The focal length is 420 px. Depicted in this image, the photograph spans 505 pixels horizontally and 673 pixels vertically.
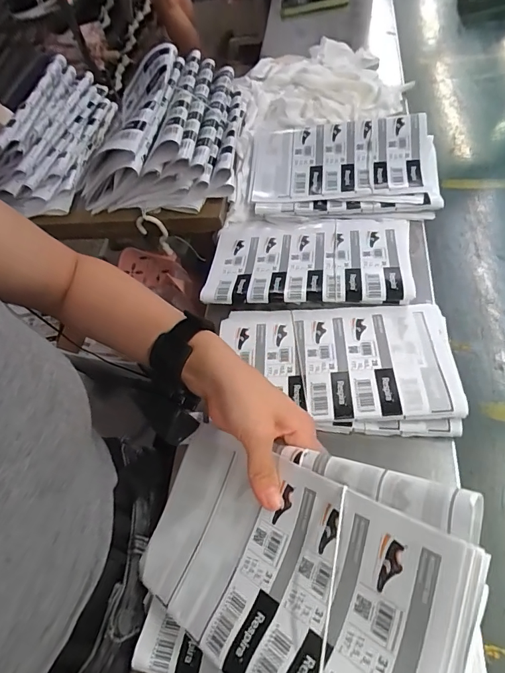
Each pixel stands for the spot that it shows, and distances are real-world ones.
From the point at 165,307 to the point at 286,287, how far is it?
165mm

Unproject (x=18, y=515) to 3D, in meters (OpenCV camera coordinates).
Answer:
(-0.108, 0.083, 0.194)

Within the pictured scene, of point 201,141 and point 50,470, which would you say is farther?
point 201,141

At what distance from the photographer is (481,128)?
2.538ft

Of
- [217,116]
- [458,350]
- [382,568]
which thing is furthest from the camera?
[217,116]

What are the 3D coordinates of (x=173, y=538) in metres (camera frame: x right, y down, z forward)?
(-0.066, 0.169, 0.351)

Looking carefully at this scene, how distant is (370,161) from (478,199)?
15.4 cm

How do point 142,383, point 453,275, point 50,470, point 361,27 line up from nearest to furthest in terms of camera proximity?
point 50,470 < point 142,383 < point 453,275 < point 361,27

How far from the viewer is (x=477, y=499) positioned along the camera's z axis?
222 millimetres

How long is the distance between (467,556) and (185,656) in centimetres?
23.4

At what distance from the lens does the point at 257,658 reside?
0.257 metres

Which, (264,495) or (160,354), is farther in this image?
(160,354)

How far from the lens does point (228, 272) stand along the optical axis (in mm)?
529

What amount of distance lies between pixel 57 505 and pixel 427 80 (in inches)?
32.80

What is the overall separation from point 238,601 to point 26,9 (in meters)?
1.870

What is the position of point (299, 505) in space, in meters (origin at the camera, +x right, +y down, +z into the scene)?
(0.033, 0.118, 0.293)

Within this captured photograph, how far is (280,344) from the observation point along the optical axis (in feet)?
1.514

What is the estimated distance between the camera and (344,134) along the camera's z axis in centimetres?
60.5

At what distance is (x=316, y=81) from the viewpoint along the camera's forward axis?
68.6 cm

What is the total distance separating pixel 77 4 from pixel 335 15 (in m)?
1.200

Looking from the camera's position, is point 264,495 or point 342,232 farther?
point 342,232

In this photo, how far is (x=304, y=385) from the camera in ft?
1.393

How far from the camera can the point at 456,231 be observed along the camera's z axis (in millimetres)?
551
